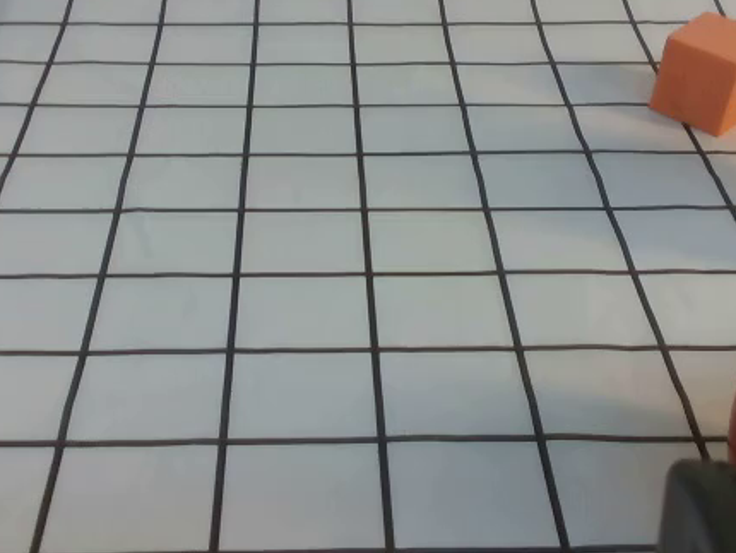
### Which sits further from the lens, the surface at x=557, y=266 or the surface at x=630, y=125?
the surface at x=630, y=125

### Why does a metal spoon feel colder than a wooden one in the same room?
Metal conducts heat away from your hand faster than wood does.

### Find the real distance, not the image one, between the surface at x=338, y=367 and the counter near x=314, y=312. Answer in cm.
about 2.9 cm

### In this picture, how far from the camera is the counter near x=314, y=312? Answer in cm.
about 37.8 cm

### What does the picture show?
An orange block sits near the upper right of a pale surface marked with a grid of dark lines, with part of a dark gripper at the lower right.

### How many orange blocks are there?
Just one.

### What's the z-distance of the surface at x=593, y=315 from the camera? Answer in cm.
about 38.0 cm

